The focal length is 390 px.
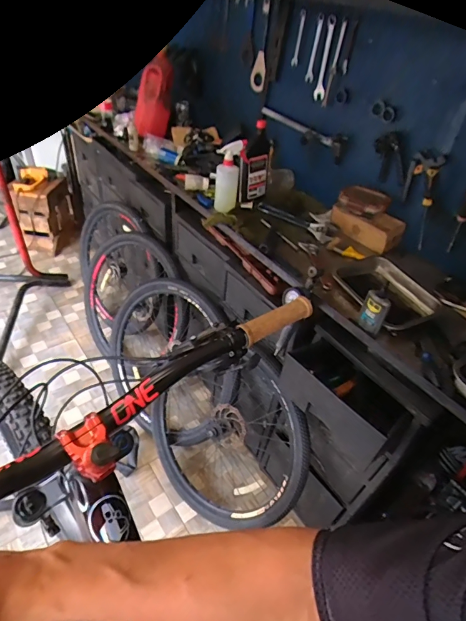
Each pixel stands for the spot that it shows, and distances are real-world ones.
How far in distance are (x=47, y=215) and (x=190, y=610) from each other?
8.293ft

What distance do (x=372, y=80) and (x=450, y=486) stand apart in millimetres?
1295

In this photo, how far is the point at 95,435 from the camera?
0.46 m

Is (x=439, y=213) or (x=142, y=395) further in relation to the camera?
(x=439, y=213)

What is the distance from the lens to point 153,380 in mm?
518

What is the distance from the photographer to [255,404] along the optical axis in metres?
1.41

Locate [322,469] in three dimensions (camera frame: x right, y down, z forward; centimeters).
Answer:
(27.7, 49.1, 119.8)

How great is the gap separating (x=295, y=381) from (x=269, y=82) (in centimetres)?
107.6

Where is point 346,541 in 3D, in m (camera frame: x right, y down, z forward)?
(0.088, 0.179, 0.300)

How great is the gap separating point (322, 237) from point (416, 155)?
332 mm

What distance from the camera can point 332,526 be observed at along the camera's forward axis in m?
1.24

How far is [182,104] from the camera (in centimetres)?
181.9

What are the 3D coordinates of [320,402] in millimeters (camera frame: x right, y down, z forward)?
(215, 224, 949)

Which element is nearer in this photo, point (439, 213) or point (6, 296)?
point (439, 213)

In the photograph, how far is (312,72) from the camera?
1.24 metres

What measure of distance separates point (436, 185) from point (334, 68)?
50.0 centimetres

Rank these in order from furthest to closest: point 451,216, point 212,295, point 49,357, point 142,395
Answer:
point 49,357 > point 212,295 > point 451,216 > point 142,395

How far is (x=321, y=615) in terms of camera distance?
0.993 ft

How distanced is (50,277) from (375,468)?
6.352 ft

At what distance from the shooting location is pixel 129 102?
6.140 feet

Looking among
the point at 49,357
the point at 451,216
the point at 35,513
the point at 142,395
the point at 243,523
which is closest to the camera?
the point at 142,395

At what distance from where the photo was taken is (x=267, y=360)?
3.854 feet

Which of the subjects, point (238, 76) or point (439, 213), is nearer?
point (439, 213)
